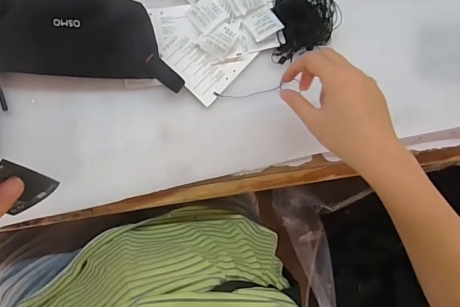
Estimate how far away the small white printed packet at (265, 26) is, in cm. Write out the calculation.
Edges: (248, 31), (275, 14)
True size ≈ 3.8 cm
Size in pixels = √((275 − 248)² + (31 − 14)²) = 32 px
Focal length ≈ 360 px
Distance from the camera = focal length × true size / size in pixels = 360 × 3.8 / 32 = 42.8 cm
